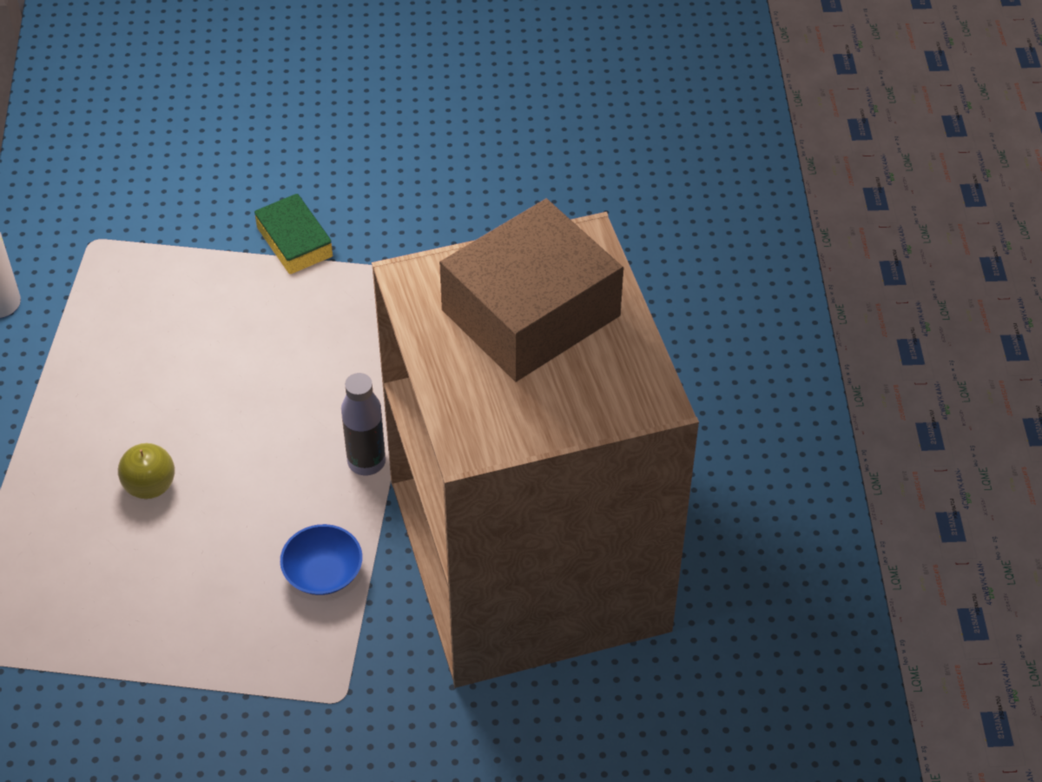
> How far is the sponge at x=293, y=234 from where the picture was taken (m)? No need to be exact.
The distance from the camera to the sponge at x=293, y=234 comes out to 2.4 m.
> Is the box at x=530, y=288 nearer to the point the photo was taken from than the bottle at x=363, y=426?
yes
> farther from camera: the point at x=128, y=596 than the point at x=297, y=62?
no
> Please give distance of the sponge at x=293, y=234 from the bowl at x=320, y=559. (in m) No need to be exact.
The direct distance between the sponge at x=293, y=234 and the bowl at x=320, y=559 works out to 0.5 m.
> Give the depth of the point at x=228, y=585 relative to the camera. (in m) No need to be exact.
The distance from the camera to the point at x=228, y=585 is 2.1 m.
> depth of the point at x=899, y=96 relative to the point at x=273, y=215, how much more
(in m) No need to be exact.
Measured from the camera, the point at x=899, y=96 sits behind the point at x=273, y=215 by 1.2 m.
